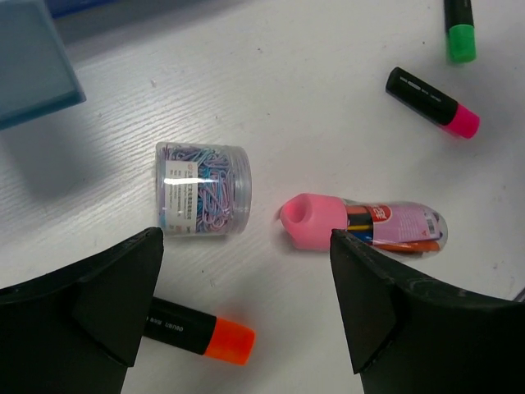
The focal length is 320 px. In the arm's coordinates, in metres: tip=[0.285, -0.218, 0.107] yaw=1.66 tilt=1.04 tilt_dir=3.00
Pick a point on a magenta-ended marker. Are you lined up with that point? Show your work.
Magenta-ended marker: at (429, 102)
Where the gripper would land if lowered vertically: (217, 236)
Error right in the image ≈ 0.207 m
Error up in the image ≈ 0.126 m
Image right, in the arm's axes = (cos(yaw), sin(yaw)) = (cos(1.66), sin(1.66)) = (-0.089, 0.996)
Image up, in the arm's axes = (-sin(yaw), cos(yaw)) = (-0.996, -0.089)
Move = error right * image right + error up * image up = 0.207 * (-0.089, 0.996) + 0.126 * (-0.996, -0.089) = (-0.144, 0.195) m
Target = tip + move = (0.285, -0.218) + (-0.144, 0.195) = (0.141, -0.023) m
Length of the move = sqrt((-0.144)^2 + 0.195^2) = 0.242 m
Lined up (within 0.02 m)? 0.242 >= 0.02, so no
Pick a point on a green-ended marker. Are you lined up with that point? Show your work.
Green-ended marker: at (465, 26)
Where the gripper would land if lowered vertically: (217, 236)
Error right in the image ≈ 0.253 m
Error up in the image ≈ 0.208 m
Image right, in the arm's axes = (cos(yaw), sin(yaw)) = (cos(1.66), sin(1.66)) = (-0.089, 0.996)
Image up, in the arm's axes = (-sin(yaw), cos(yaw)) = (-0.996, -0.089)
Move = error right * image right + error up * image up = 0.253 * (-0.089, 0.996) + 0.208 * (-0.996, -0.089) = (-0.230, 0.233) m
Target = tip + move = (0.285, -0.218) + (-0.230, 0.233) = (0.055, 0.015) m
Length of the move = sqrt((-0.230)^2 + 0.233^2) = 0.327 m
Lined up (within 0.02 m)? 0.327 >= 0.02, so no
